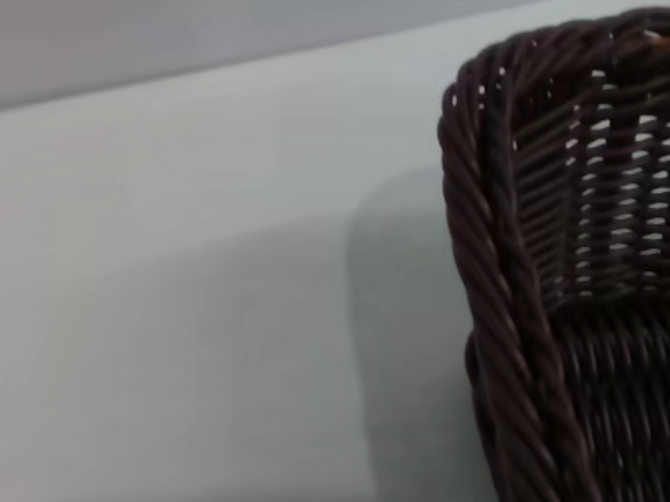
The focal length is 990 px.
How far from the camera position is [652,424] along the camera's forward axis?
40.2cm

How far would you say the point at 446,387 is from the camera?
426mm

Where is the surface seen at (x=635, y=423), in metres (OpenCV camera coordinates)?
(0.124, 0.071, 0.402)

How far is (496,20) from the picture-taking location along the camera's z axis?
53.2 centimetres

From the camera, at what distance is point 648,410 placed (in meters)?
0.405

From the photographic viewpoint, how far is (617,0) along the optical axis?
1.764ft

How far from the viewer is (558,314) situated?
0.428 metres

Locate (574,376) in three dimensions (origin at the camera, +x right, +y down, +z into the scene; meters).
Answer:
(0.101, 0.053, 0.413)

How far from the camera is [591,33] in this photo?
0.343 m

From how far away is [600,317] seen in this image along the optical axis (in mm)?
428

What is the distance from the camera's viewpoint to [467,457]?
41.0 cm

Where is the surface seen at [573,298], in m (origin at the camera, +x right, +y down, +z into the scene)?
(0.105, 0.021, 0.430)
